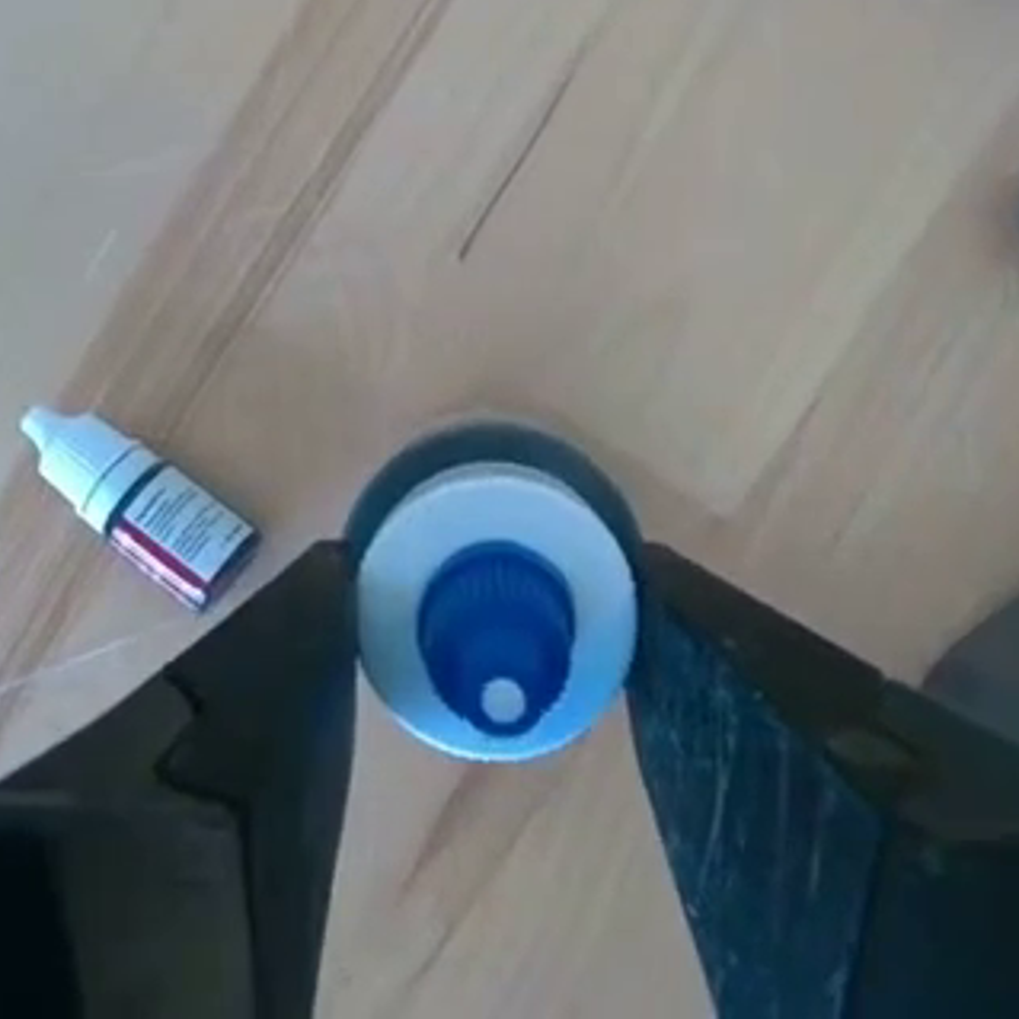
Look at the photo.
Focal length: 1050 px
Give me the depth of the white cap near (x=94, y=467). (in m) 0.184 m
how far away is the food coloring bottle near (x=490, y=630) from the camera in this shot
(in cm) 9.0 cm
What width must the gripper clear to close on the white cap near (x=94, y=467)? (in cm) 1.5 cm
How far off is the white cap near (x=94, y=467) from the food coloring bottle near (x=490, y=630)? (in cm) 11.2 cm
